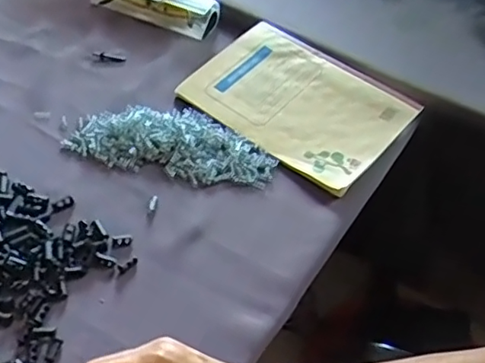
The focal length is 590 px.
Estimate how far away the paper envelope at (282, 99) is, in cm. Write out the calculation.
Edge pixels: (218, 52), (382, 153)
Physical size ≈ 19.2 cm
Size in pixels = √((382 - 218)² + (153 - 52)²) = 193 px
Distance = focal length × physical size / size in pixels = 590 × 19.2 / 193 = 58.7 cm
